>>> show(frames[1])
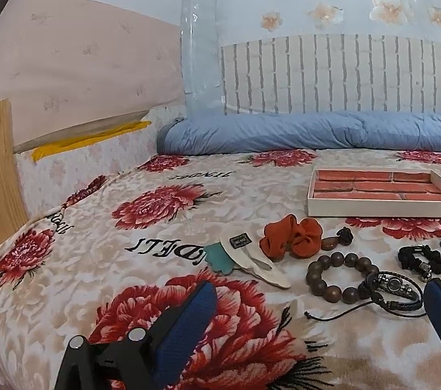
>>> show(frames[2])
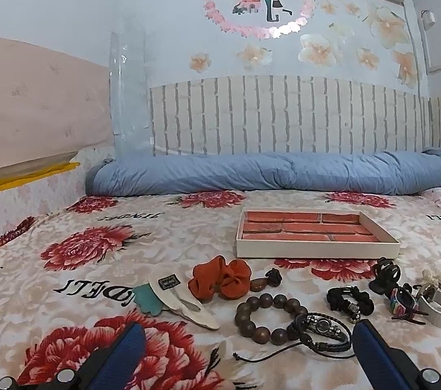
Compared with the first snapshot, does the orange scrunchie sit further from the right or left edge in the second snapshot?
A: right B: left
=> A: right
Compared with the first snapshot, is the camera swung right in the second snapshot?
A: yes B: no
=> A: yes
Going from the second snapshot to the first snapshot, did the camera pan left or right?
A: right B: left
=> B: left
